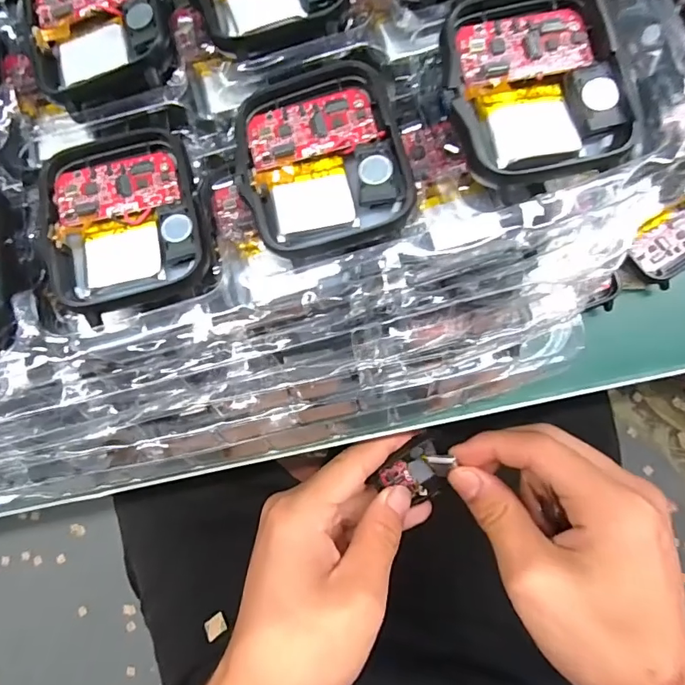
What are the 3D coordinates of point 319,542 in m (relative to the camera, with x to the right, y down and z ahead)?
(-0.012, 0.091, 0.217)

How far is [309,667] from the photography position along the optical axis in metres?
0.206

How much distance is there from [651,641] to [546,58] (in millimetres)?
220

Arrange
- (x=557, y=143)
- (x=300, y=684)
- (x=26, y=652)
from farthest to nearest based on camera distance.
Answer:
(x=26, y=652), (x=300, y=684), (x=557, y=143)

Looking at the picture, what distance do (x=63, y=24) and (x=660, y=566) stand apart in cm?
28.2

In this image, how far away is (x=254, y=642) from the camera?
21.1cm

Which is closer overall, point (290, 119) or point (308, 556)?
point (290, 119)

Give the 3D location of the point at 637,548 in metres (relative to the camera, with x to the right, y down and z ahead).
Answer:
(0.117, 0.082, 0.204)

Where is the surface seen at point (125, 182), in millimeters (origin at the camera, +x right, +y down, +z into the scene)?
(-55, -40, 109)

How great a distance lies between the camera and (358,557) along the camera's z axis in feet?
0.744

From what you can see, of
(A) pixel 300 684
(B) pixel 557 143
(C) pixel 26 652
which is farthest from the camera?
(C) pixel 26 652

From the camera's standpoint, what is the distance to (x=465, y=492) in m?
0.249

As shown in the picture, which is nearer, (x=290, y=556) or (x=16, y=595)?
(x=290, y=556)

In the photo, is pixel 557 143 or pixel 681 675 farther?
pixel 681 675

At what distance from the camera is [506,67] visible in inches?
4.09

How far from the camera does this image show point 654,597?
0.671 feet

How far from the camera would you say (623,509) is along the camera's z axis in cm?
20.5

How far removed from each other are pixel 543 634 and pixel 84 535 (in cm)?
90.0

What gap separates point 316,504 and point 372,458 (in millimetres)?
38

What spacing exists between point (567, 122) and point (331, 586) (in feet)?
0.659

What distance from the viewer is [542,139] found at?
0.106m

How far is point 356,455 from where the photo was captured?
0.236 m
